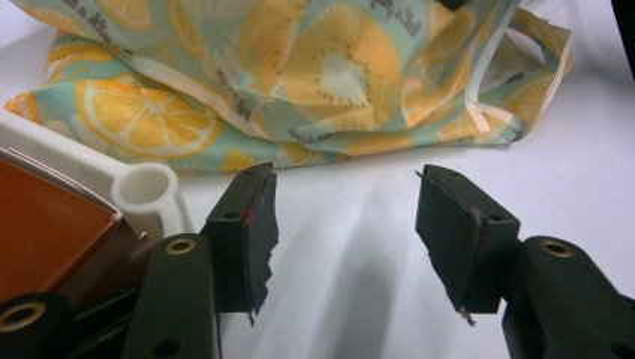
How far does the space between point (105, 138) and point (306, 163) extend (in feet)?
0.24

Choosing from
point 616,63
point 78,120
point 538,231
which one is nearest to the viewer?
point 78,120

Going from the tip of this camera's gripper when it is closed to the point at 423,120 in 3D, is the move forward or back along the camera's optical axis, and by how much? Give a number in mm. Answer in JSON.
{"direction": "forward", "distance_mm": 22}

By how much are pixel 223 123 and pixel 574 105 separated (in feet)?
0.68

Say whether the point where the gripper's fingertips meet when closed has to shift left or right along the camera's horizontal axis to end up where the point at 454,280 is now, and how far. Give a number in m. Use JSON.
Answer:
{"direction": "right", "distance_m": 0.024}

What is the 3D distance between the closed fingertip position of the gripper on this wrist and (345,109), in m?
0.03

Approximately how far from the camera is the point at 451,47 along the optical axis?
0.415 ft

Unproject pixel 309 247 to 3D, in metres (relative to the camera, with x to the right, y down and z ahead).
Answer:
(-0.003, 0.025, 0.122)

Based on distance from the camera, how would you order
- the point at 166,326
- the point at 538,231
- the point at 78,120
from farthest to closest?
the point at 538,231 → the point at 78,120 → the point at 166,326

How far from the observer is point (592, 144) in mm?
176

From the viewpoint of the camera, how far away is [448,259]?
8.1cm

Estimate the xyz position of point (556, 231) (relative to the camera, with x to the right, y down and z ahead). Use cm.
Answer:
(10.2, 2.2, 13.8)

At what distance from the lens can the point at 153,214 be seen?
0.08m

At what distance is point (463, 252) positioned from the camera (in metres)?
0.07

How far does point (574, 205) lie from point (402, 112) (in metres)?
0.10

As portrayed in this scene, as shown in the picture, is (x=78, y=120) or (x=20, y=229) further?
(x=78, y=120)

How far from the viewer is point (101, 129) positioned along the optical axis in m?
0.10

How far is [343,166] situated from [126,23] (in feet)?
0.34

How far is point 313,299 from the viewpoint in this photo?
110 millimetres

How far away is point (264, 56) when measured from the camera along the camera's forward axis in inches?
4.27

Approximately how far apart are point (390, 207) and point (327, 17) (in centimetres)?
7.7

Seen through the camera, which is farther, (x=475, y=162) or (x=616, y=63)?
(x=616, y=63)

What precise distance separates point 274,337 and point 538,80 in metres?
0.18

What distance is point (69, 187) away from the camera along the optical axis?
0.209ft

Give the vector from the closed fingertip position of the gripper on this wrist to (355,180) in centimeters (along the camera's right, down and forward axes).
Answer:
(0.7, -0.2, 3.2)

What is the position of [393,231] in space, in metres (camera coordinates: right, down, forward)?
(0.030, 0.020, 0.130)

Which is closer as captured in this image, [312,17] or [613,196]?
[312,17]
